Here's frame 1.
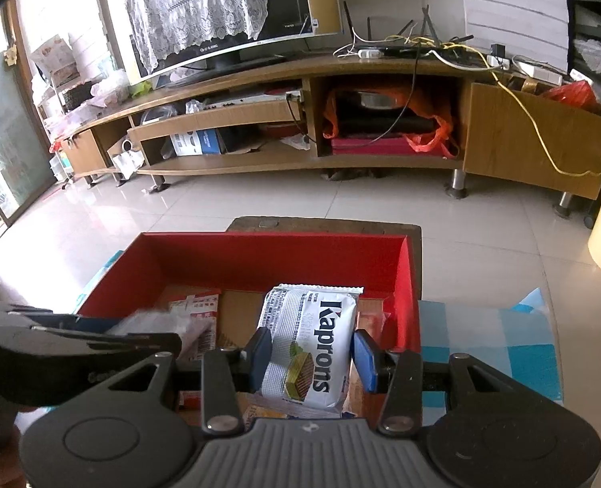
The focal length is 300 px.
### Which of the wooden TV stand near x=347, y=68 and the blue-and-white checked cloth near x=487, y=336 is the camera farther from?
the wooden TV stand

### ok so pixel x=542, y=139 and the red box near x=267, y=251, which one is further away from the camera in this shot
pixel x=542, y=139

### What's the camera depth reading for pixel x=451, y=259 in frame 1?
~0.628 meters

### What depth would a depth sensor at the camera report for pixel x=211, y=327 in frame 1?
~0.261 meters

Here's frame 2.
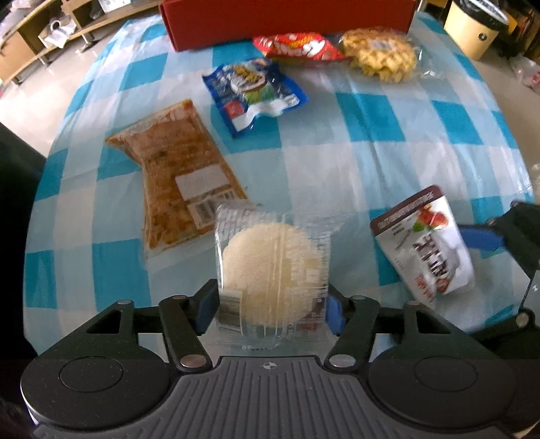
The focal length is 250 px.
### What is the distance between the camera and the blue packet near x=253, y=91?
~0.181 meters

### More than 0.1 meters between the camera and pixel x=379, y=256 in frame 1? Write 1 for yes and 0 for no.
1

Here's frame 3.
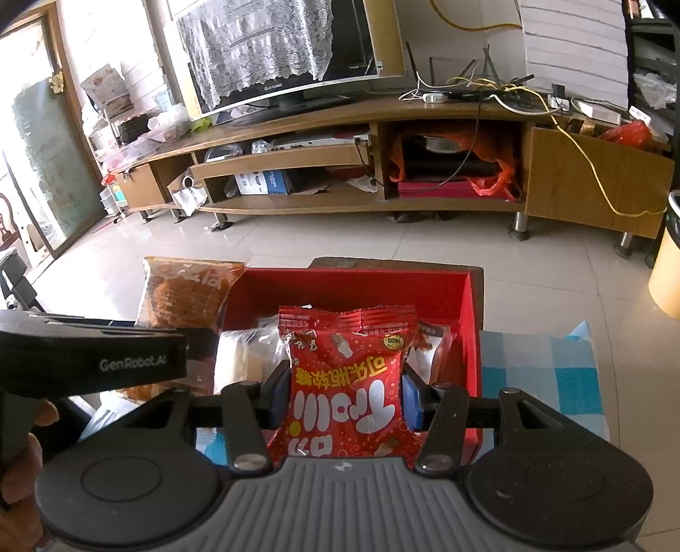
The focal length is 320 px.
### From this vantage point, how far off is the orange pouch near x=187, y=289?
~0.191 meters

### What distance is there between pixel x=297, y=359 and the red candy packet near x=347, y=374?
~0.022 meters

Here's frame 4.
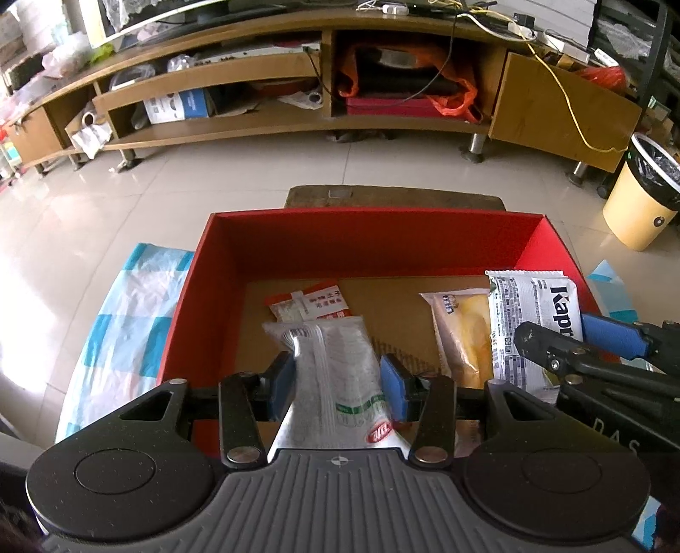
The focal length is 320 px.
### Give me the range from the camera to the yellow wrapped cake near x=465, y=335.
~0.213 meters

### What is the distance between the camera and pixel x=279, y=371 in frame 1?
~0.130 meters

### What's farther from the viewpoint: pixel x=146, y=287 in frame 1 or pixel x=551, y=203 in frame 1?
pixel x=551, y=203 in frame 1

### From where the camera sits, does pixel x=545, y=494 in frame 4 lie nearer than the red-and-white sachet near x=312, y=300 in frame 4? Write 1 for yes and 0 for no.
1

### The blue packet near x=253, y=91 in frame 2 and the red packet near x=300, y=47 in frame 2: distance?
~0.077 meters

